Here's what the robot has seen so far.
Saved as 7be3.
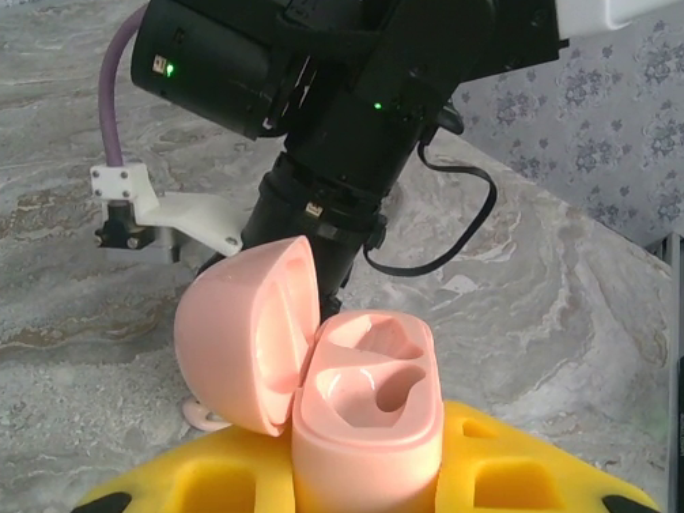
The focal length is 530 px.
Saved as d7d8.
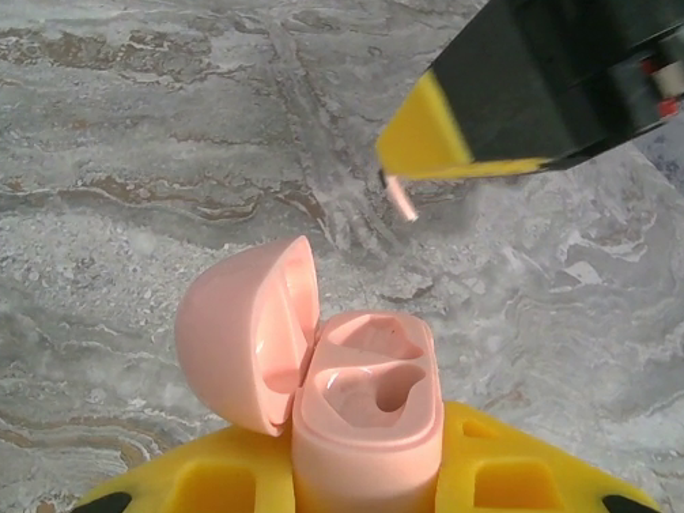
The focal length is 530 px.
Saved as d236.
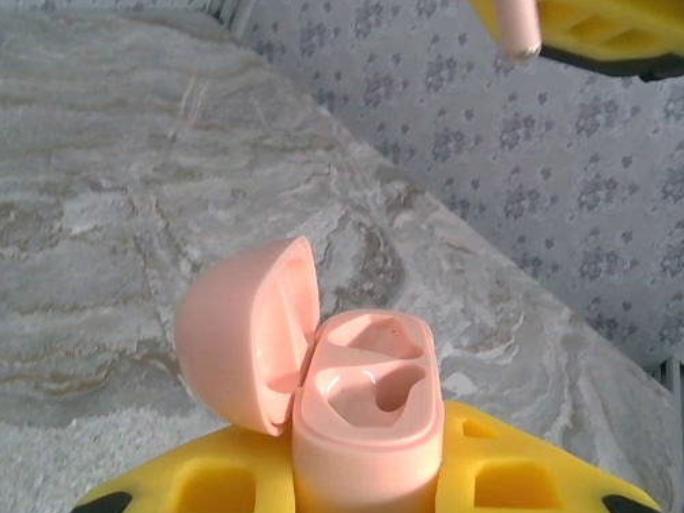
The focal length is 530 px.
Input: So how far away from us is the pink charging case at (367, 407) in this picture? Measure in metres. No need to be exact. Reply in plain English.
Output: Close to 0.07 meters.
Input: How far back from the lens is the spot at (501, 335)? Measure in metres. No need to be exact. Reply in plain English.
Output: Roughly 0.49 meters from the viewpoint.
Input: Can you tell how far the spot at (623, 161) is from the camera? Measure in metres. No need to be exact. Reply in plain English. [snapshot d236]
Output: Roughly 0.56 meters.
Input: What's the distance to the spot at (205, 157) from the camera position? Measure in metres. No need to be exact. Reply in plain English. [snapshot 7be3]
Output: Depth: 0.46 meters.
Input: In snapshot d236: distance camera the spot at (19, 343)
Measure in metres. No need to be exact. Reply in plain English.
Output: Estimated at 0.27 meters.
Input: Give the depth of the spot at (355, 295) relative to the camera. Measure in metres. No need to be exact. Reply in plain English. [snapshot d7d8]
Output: The depth is 0.29 meters.
